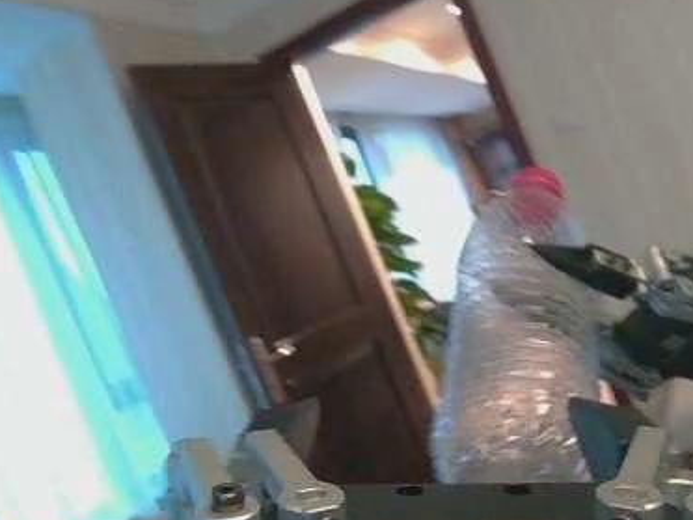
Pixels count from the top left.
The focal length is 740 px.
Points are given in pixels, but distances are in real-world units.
Give an estimate of the distance between pixel <544, 30> and pixel <131, 274>. No need to be exact. Answer in a sentence.
It comes to 1.7 meters.
What is the distance between the camera and pixel <298, 19>? No need to be exact. Answer in a sentence.
It's 3.0 meters away.
farther from camera: pixel <328, 226> or pixel <544, 30>? Tell me briefly.
Farther: pixel <328, 226>
How far away does pixel <131, 274> sit from the point where this was shot? No need to be exact. Answer in a sentence.
The camera is 2.6 meters from pixel <131, 274>.
What's the depth of pixel <563, 148> in this frame? No need to be exact. Answer in a sentence.
The depth is 2.6 meters.
What's the length of the vector from pixel <563, 97> to pixel <563, 148>? No need to be exact. Tell me briefly.
About 0.2 meters apart.
